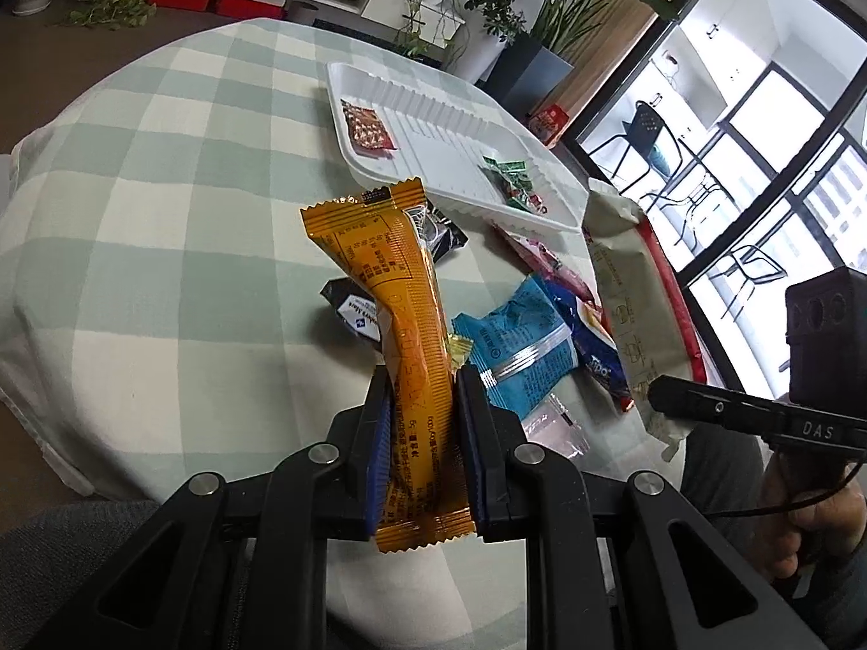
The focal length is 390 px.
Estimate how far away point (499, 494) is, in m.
0.070
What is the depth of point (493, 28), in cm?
199.9
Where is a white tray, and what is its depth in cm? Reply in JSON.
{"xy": [442, 141], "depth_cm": 48.2}
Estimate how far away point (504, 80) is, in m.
2.326
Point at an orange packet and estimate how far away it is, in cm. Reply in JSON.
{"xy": [367, 236], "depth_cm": 12.6}
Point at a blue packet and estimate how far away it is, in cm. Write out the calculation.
Pixel: (527, 325)
Edge pixels: (498, 308), (546, 395)
Apparent size = √((546 - 498)² + (395 - 308)²) = 99 px
True size ≈ 7.4 cm
Distance from the camera = focal length × true size / apparent size = 390 × 7.4 / 99 = 29.2 cm
